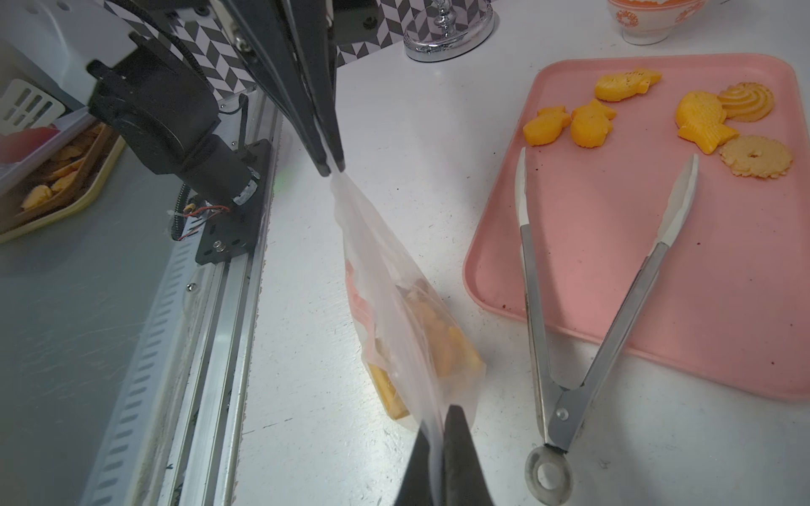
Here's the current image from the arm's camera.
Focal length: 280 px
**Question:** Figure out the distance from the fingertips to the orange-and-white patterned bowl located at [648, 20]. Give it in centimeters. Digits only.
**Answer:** 44.4

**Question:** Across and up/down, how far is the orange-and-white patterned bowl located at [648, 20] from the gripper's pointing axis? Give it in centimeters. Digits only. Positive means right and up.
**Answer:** 24.2, 17.4

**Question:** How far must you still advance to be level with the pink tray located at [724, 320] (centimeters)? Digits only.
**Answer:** 8.2

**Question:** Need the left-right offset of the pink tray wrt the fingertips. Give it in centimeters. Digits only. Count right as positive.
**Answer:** 18.6

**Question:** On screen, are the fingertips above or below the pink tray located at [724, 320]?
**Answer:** below

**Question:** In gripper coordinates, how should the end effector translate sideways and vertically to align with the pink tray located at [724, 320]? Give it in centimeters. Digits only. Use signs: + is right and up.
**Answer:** 18.6, -2.0

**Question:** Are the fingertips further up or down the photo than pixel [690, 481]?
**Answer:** up

